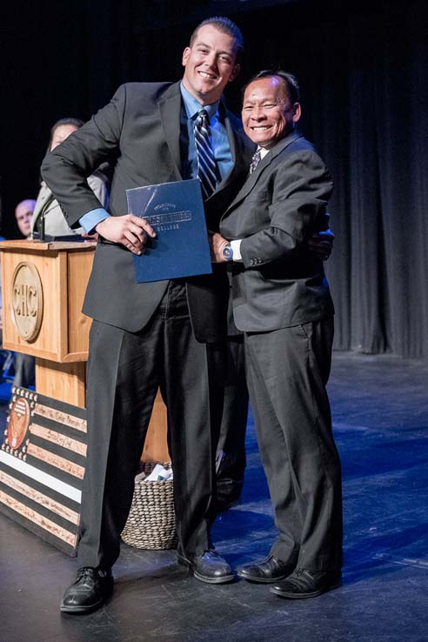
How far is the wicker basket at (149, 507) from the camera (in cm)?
313.9
